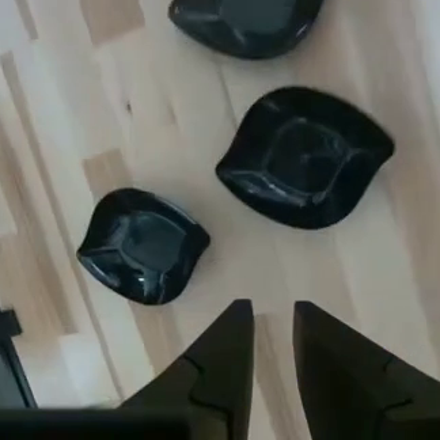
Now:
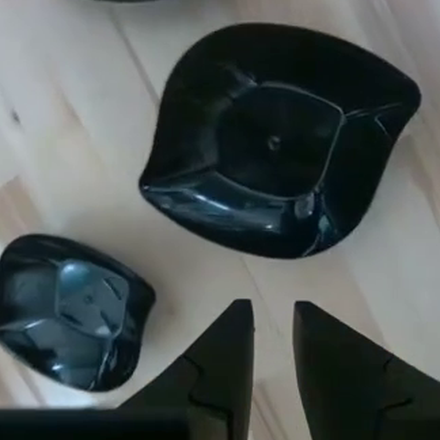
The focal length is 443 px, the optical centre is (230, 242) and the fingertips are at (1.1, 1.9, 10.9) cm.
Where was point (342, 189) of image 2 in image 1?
[342, 192]
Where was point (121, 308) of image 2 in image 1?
[176, 251]
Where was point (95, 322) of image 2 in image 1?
[155, 258]
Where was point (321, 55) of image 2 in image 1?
[342, 114]
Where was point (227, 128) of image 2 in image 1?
[279, 145]
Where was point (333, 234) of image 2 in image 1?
[332, 217]
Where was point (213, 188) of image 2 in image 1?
[262, 179]
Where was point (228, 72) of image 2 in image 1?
[287, 112]
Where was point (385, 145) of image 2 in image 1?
[370, 172]
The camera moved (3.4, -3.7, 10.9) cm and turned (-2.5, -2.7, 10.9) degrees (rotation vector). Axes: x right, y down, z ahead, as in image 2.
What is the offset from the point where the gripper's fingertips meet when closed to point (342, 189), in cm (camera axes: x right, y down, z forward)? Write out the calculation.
Same point in image 1: (342, 192)
Lens distortion: small
Without the rotation = (342, 192) rotated by (2.5, 2.7, -10.9) degrees = (352, 149)
Shift in y = 149 − 189 = -40 px
Pixels from centre = 149 − 242 = -93 px
Depth = (focal length × move down − pixels from centre × move ahead) / shift = (443 × (-3.7) − (-93) × 10.9) / (-40) = (-1639.1 − (-1013.7)) / (-40) = -625.4 / (-40) = 15.6 cm
Right of the camera = (x − centre x) × depth / focal length = (342 − 230) × 15.6 / 443 = 3.9 cm
Down from the camera = (y − centre y) × depth / focal length = (189 − 242) × 15.6 / 443 = -1.9 cm
From the fingertips = (right, down, depth) − fingertips = (3.9, -1.9, 15.6) − (1.1, 1.9, 10.9) = (2.8, -3.8, 4.7) cm
Between the fingers? no
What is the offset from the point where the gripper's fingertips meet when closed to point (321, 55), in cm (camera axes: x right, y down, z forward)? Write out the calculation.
Same point in image 1: (342, 114)
Lens distortion: small, but the point shifts too little to triangulate reliably
Estimated depth ≈ 14.7 cm
Right of the camera = (x − centre x) × depth / focal length = (321 − 230) × 14.7 / 443 = 3.0 cm
Down from the camera = (y − centre y) × depth / focal length = (55 − 242) × 14.7 / 443 = -6.2 cm
From the fingertips = (right, down, depth) − fingertips = (3.0, -6.2, 14.7) − (1.1, 1.9, 10.9) = (1.9, -8.1, 3.8) cm
Between the fingers? no
